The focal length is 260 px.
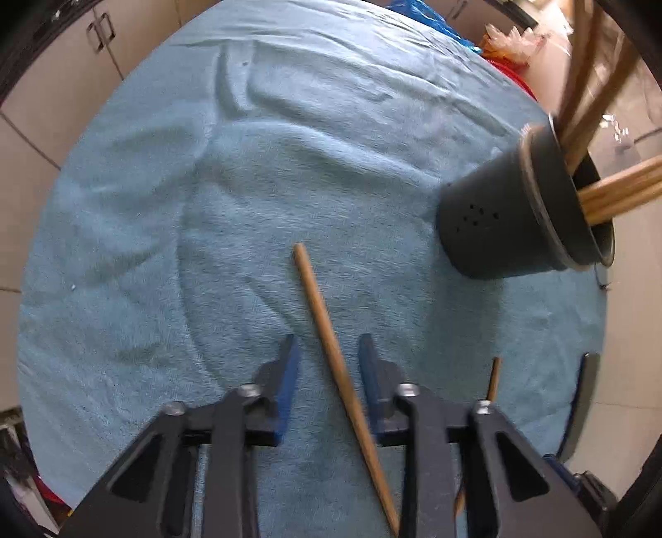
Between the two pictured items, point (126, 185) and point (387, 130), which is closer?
point (126, 185)

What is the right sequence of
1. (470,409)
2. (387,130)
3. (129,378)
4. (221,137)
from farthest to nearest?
(387,130), (221,137), (129,378), (470,409)

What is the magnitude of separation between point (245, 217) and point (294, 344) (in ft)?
0.236

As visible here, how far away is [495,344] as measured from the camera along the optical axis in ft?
0.511

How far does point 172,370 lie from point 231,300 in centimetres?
5.3

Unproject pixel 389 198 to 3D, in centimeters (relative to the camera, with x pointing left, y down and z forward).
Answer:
(-3.7, -4.8, 15.0)

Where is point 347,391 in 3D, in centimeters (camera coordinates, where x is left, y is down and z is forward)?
(-1.0, 6.1, 12.6)

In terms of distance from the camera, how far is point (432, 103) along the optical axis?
177 millimetres

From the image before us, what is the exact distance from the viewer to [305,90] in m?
0.151

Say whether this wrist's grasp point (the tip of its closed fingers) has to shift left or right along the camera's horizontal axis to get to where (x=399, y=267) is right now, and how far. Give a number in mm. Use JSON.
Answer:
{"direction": "right", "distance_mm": 41}

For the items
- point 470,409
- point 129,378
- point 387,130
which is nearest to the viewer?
point 470,409

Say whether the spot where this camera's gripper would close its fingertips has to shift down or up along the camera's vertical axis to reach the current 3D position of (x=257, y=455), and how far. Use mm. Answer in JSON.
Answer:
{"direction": "down", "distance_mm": 66}

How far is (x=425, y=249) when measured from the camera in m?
0.151

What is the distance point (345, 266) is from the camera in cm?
13.9

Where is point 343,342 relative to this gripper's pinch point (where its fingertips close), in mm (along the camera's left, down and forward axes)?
(-8, 0, 2)

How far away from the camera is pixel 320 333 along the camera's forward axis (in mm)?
130

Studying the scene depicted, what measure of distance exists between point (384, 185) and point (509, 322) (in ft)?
0.466

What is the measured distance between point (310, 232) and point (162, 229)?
0.280 ft

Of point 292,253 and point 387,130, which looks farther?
point 387,130

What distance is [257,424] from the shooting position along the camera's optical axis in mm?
66

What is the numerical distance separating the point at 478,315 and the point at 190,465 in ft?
0.597

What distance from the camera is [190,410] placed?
0.221 feet

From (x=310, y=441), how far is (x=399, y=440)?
0.257 feet

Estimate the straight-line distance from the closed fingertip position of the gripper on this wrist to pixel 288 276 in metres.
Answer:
0.040

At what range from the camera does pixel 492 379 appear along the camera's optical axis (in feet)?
0.497

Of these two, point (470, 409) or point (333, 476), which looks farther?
point (333, 476)

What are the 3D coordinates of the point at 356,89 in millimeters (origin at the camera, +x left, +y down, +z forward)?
(-21, -147, 161)
